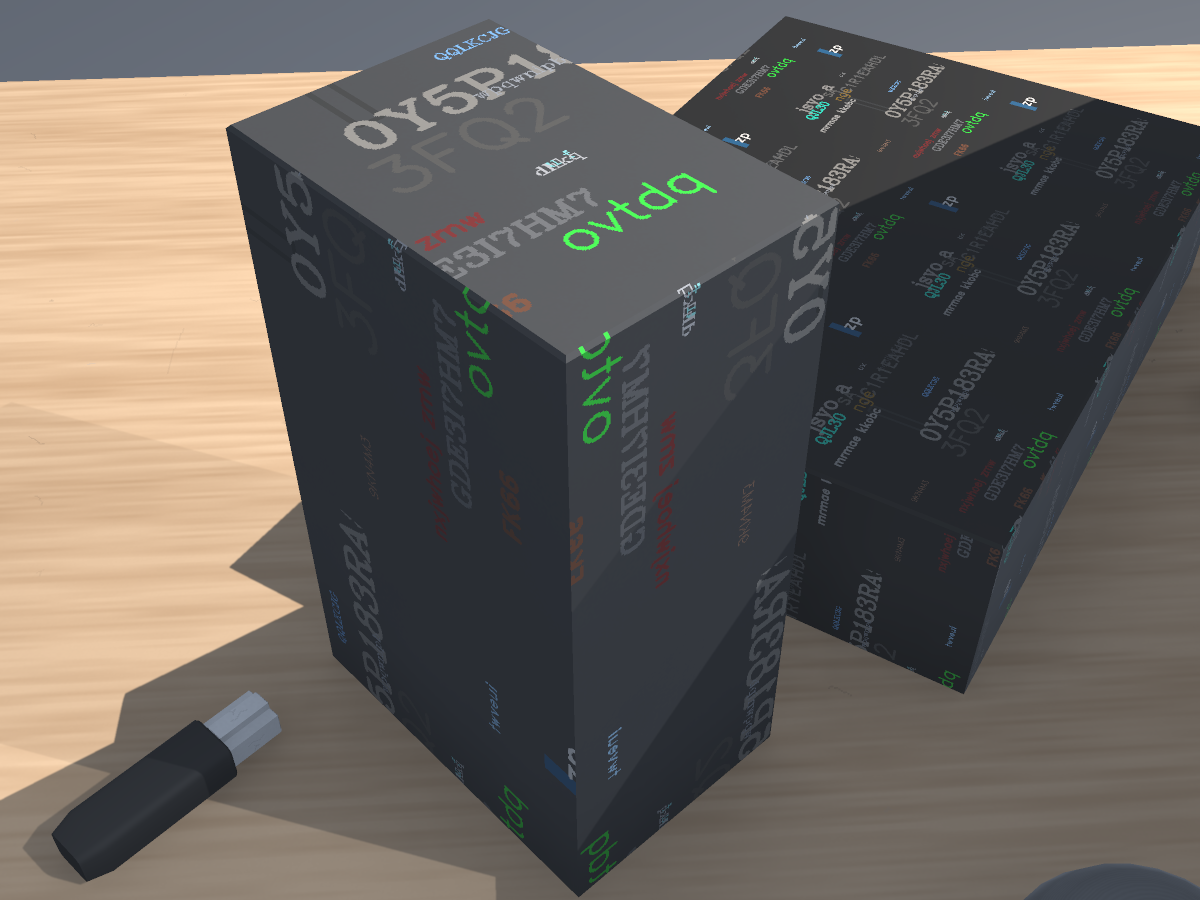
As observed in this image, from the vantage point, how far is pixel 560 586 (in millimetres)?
260

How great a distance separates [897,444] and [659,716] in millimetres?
100

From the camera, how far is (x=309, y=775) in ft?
1.167

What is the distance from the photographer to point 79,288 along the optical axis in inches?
19.86

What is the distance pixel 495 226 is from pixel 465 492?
0.173ft

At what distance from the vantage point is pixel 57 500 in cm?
42.7

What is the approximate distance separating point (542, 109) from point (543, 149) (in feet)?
0.048

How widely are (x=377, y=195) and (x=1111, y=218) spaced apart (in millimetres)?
267

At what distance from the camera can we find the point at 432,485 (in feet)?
0.923

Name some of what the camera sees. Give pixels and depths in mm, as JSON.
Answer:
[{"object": "plug", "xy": [163, 787], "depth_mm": 339}]

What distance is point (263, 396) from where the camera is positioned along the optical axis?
46.1 cm

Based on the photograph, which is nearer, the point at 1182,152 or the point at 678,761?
the point at 678,761

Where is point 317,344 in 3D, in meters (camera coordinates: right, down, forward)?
(-0.057, -0.021, 0.291)

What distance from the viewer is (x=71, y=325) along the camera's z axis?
0.489 metres

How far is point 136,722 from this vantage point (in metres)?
0.368

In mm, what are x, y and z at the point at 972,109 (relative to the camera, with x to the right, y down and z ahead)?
(126, -115, 484)

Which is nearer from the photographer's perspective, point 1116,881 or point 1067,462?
point 1116,881

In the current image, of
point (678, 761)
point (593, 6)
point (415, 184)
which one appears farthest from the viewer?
point (593, 6)
